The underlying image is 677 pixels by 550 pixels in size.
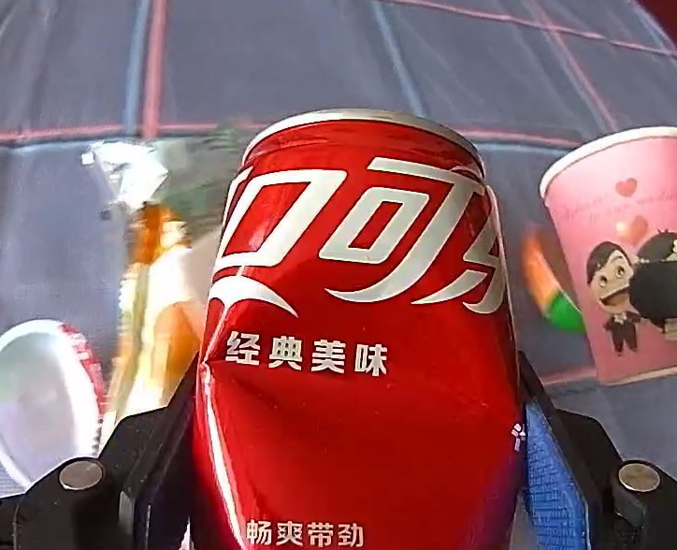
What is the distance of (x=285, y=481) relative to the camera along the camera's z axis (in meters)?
0.09

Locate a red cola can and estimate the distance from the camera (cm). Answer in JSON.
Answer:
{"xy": [354, 364], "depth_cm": 9.4}

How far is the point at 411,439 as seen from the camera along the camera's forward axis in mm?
91

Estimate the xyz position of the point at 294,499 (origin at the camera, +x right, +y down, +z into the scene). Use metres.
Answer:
(-0.007, 0.035, 0.084)

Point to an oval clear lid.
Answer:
(36, 392)

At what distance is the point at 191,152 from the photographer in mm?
250

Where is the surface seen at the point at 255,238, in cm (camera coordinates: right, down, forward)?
(-1.5, -0.6, 10.4)

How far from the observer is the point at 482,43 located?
422 millimetres

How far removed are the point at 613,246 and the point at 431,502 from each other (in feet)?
0.46

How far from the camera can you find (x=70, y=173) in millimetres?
276

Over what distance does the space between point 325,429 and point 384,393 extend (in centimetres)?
1.2

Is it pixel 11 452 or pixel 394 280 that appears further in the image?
pixel 11 452

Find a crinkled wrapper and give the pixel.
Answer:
(158, 261)

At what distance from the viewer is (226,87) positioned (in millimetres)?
331

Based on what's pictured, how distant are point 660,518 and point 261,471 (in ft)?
0.19

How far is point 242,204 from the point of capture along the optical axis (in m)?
0.11

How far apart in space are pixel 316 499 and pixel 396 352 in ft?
0.09

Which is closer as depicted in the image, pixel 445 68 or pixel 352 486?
pixel 352 486

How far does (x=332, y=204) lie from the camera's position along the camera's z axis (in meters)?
0.10

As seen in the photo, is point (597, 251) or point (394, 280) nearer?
point (394, 280)
